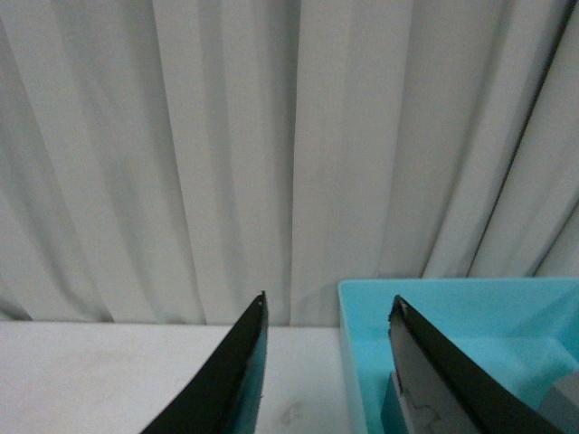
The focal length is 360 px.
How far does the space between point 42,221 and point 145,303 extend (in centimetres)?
16.2

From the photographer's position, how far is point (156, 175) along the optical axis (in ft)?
1.261

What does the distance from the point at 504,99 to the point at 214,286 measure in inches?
14.83

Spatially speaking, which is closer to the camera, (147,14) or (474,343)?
(147,14)

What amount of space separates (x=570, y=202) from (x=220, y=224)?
0.385 meters

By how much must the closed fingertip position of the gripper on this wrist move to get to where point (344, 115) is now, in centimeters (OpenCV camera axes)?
(4.1, -11.7, 22.2)

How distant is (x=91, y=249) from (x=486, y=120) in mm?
444

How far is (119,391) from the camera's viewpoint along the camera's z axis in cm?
43.3

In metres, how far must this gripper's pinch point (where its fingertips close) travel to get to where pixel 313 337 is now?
0.419

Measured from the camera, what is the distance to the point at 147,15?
0.997 feet

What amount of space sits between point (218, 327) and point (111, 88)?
337mm

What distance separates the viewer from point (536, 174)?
36.5 cm

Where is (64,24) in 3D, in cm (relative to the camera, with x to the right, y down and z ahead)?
(-18.6, -16.4, 29.6)

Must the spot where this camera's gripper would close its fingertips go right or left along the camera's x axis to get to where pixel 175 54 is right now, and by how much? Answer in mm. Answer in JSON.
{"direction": "left", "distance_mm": 105}

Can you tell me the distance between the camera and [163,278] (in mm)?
467

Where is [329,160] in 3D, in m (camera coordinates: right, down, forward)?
(0.039, -0.059, 0.347)

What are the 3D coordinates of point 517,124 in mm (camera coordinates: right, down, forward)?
(221, -95, 346)

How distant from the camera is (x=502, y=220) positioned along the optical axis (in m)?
0.400

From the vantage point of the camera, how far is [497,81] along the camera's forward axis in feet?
1.023

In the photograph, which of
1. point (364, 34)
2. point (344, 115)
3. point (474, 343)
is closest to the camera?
point (364, 34)

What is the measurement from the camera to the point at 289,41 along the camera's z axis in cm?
30.7

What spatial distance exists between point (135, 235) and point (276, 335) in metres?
0.230

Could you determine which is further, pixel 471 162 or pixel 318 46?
pixel 471 162

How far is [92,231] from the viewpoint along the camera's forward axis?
408 millimetres

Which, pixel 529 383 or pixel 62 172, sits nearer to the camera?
pixel 62 172

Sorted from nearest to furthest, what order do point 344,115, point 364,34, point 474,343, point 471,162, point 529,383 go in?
point 364,34 < point 344,115 < point 471,162 < point 529,383 < point 474,343

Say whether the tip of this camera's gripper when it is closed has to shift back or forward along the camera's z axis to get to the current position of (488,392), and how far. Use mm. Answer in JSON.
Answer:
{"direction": "back", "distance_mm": 36}
